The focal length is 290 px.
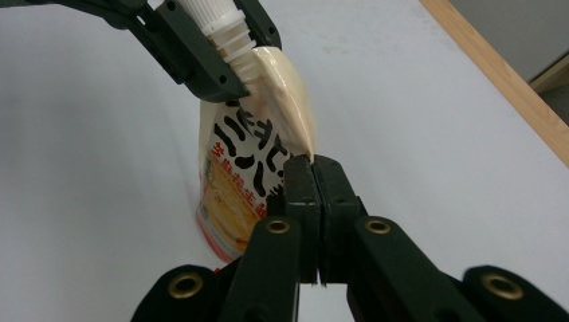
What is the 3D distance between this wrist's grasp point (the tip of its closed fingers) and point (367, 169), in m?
0.169

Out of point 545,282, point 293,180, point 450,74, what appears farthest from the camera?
point 450,74

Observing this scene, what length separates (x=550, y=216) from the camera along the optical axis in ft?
0.897

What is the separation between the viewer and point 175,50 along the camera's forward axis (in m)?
0.103

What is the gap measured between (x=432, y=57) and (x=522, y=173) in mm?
167

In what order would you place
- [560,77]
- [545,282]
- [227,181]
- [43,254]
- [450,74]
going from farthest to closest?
1. [560,77]
2. [450,74]
3. [545,282]
4. [43,254]
5. [227,181]

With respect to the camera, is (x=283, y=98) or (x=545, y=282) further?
(x=545, y=282)

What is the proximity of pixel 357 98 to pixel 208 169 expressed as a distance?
203 millimetres

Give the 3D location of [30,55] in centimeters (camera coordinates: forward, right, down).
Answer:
(26.7, -23.4, -9.7)

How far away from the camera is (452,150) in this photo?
11.54 inches

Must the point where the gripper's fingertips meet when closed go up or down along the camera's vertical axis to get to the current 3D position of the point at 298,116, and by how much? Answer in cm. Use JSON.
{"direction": "up", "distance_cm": 2.0}

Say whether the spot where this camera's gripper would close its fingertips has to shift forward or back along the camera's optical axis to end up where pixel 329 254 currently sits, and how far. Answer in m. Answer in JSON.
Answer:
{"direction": "back", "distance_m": 0.036}

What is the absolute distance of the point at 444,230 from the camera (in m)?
0.250

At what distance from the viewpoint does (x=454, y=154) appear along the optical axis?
29.1 cm

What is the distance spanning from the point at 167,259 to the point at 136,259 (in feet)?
0.068

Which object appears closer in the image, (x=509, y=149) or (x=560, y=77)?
(x=509, y=149)

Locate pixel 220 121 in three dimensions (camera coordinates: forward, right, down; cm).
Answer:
(12.3, -2.7, -1.6)

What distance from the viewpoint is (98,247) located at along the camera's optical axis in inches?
7.96

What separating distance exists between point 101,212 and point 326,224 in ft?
0.660

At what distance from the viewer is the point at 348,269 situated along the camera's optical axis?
76 millimetres

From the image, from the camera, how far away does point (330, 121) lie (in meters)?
0.287

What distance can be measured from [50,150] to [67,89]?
0.207 feet

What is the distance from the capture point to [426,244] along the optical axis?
0.241m

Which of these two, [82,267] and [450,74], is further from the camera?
[450,74]

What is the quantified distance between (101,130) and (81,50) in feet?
0.326

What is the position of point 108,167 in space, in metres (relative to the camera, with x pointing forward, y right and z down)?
(0.230, -0.139, 0.005)

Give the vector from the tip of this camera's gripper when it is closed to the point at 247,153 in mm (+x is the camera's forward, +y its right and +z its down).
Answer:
(11, -24, -9)
